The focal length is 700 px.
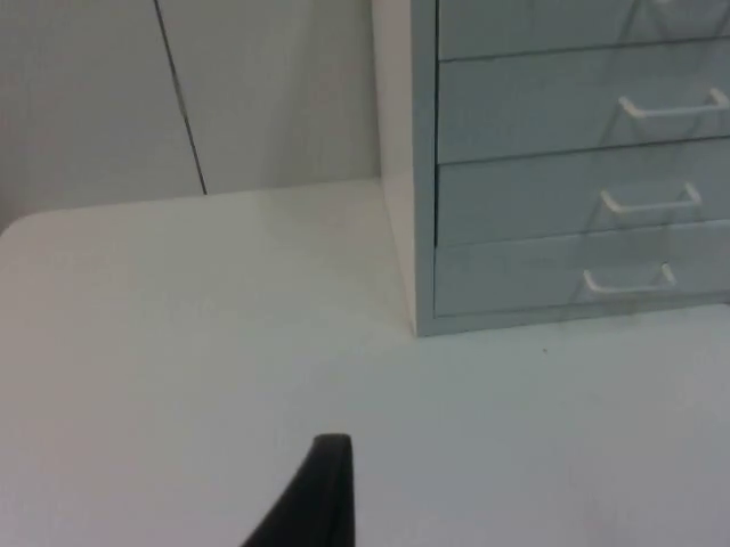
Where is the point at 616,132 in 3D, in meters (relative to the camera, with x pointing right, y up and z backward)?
(0.170, 0.106, -0.486)

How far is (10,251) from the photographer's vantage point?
0.72 meters

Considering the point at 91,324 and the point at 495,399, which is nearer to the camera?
the point at 495,399

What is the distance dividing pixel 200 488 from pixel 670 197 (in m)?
0.40

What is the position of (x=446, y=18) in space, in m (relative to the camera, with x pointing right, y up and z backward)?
(0.046, 0.160, -0.421)

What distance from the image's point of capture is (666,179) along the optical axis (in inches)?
20.34

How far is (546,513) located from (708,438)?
0.458 feet

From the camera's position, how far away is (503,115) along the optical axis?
0.47 m

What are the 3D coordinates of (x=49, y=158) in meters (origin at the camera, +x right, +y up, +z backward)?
(-0.337, 0.134, -0.745)

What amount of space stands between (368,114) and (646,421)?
0.42 metres

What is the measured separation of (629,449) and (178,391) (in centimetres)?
34.7

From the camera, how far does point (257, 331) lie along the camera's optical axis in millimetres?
617

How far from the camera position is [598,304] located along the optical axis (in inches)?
23.53

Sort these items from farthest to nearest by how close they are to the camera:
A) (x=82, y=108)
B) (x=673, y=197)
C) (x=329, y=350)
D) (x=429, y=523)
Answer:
(x=82, y=108)
(x=329, y=350)
(x=673, y=197)
(x=429, y=523)

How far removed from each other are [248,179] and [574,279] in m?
0.39

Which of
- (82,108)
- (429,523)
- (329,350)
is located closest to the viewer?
(429,523)

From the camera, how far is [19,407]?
0.56 metres

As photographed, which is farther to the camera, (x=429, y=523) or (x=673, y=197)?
(x=673, y=197)

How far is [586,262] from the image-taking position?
0.56 metres

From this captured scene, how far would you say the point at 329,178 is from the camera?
0.80 meters

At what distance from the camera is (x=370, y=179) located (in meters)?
0.80

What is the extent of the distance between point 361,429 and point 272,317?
152 millimetres
